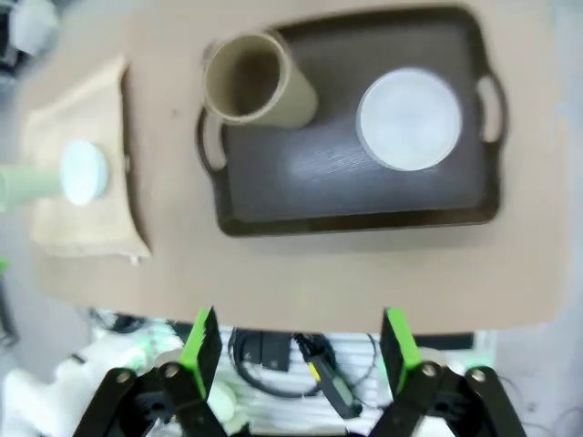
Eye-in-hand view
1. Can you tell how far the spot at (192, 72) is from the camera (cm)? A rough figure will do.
47 cm
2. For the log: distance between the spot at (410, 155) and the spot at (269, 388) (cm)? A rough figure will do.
61 cm
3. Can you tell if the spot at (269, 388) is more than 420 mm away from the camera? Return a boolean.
true
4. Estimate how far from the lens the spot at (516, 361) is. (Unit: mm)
1227 mm
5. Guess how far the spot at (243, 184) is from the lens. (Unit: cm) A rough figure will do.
47 cm
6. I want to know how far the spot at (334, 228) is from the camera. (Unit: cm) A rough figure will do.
43 cm
